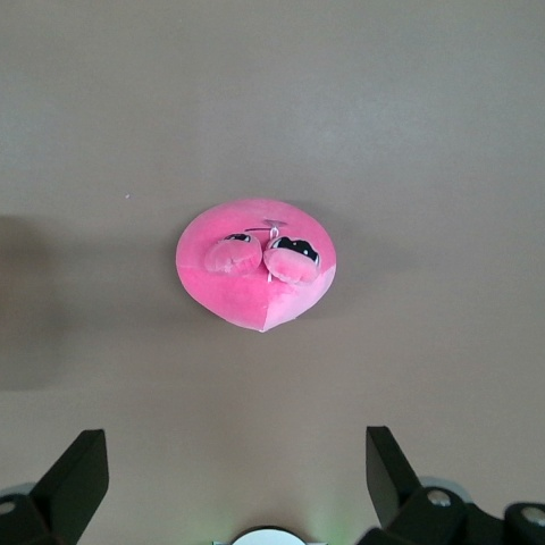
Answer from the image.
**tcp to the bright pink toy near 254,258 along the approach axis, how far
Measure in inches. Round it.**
Roughly 10 in

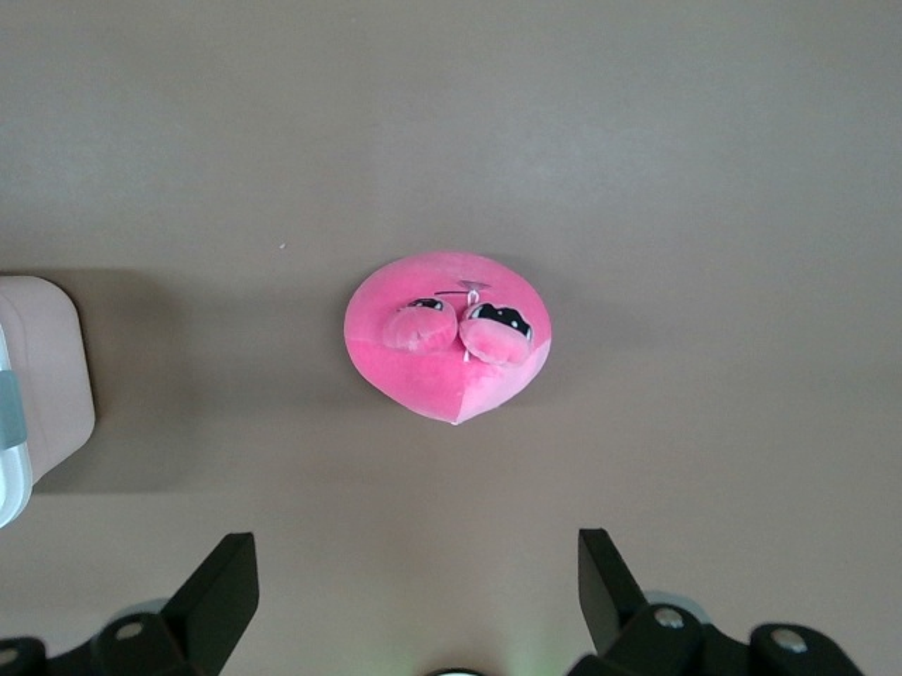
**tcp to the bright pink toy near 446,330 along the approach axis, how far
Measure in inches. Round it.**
Roughly 9 in

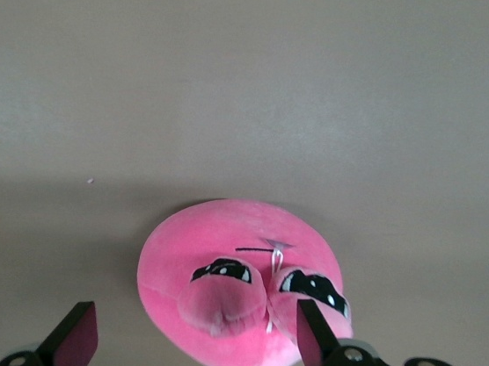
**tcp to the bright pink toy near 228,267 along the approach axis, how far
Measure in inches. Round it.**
Roughly 2 in

